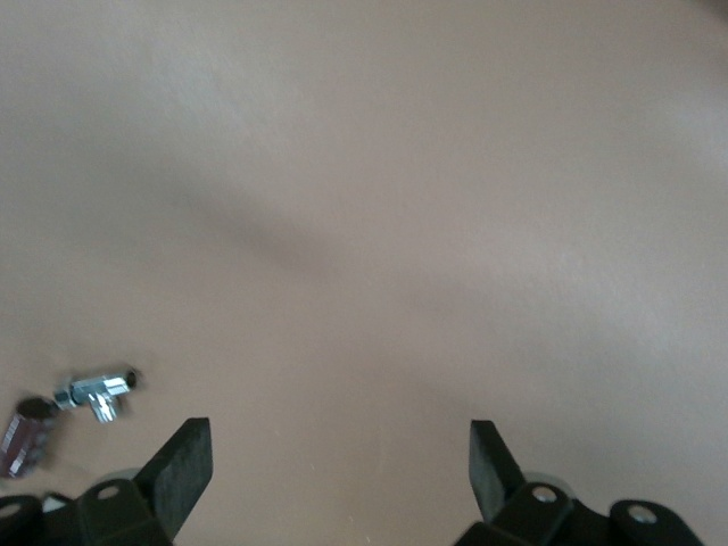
the small metal fitting near <100, 391> separation from fingertips: 0.276 meters
